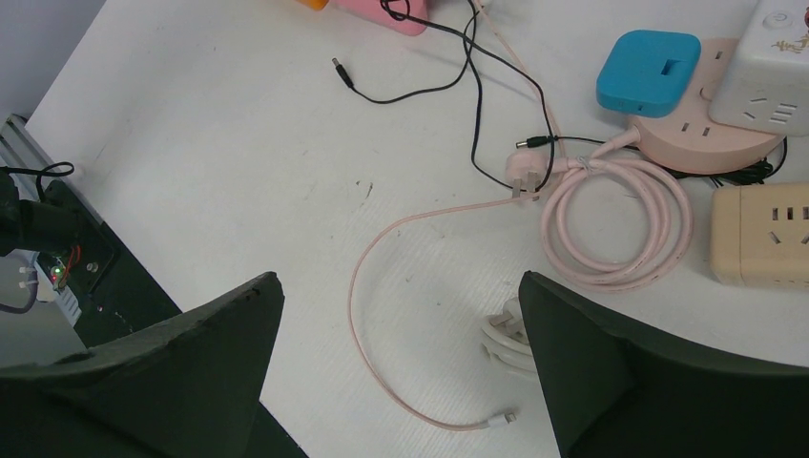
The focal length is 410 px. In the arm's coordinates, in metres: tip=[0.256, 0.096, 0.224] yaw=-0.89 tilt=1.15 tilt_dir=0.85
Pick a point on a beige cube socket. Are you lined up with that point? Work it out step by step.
Beige cube socket: pixel (759, 219)
Spot straight below the gripper: (494, 310)
Offset right in the picture ~ 0.168 m
Offset up in the picture ~ 0.045 m
Picture right, in the arm's axes = (cos(yaw), sin(yaw)) = (cos(-0.89), sin(-0.89)) = (0.629, -0.777)
Picture up, in the arm's axes = (-sin(yaw), cos(yaw)) = (0.777, 0.629)
Move = offset right * picture right + offset up * picture up = 0.168 * (0.629, -0.777) + 0.045 * (0.777, 0.629) = (0.141, -0.102) m
Target = tip + move = (0.256, 0.096) + (0.141, -0.102) = (0.397, -0.006) m
Length of the move = sqrt(0.141**2 + (-0.102)**2) = 0.174 m
Lined up (within 0.02 m)? 0.174 >= 0.02, so no
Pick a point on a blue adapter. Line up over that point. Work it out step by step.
Blue adapter: pixel (653, 59)
Spot straight below the gripper: (494, 310)
Offset right in the picture ~ 0.129 m
Offset up in the picture ~ 0.169 m
Picture right, in the arm's axes = (cos(yaw), sin(yaw)) = (cos(-0.89), sin(-0.89)) = (0.629, -0.777)
Picture up, in the arm's axes = (-sin(yaw), cos(yaw)) = (0.777, 0.629)
Move = offset right * picture right + offset up * picture up = 0.129 * (0.629, -0.777) + 0.169 * (0.777, 0.629) = (0.212, 0.006) m
Target = tip + move = (0.256, 0.096) + (0.212, 0.006) = (0.468, 0.102) m
Length of the move = sqrt(0.212**2 + 0.006**2) = 0.212 m
Already lined up (within 0.02 m)? 0.212 >= 0.02, so no
